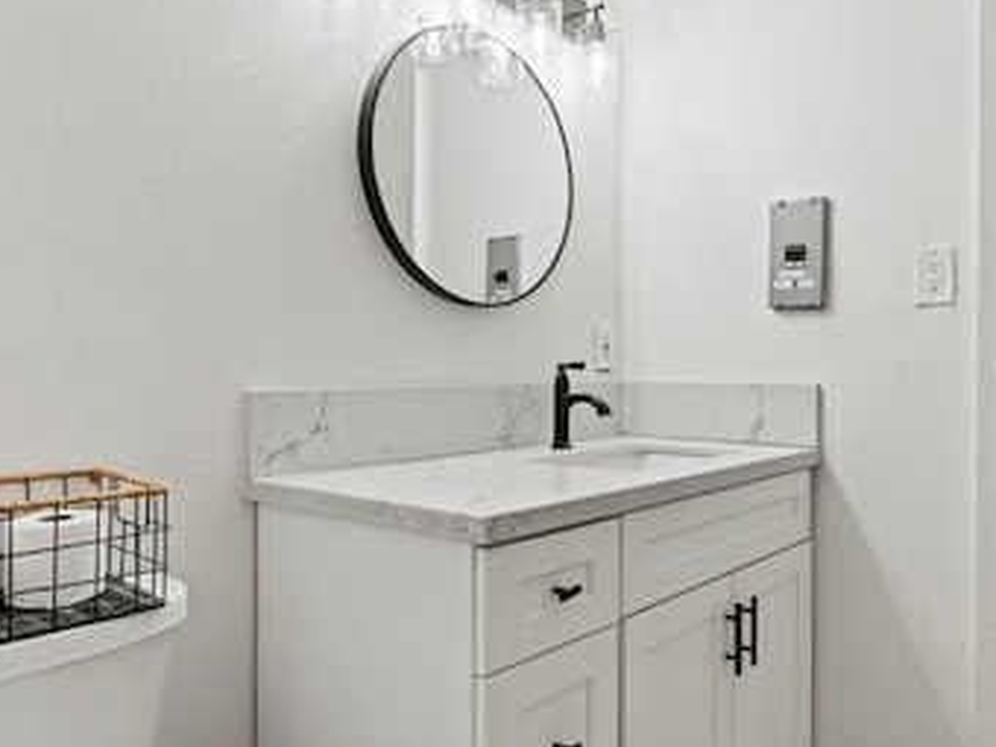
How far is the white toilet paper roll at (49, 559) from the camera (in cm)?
104.5
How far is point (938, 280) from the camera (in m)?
1.826
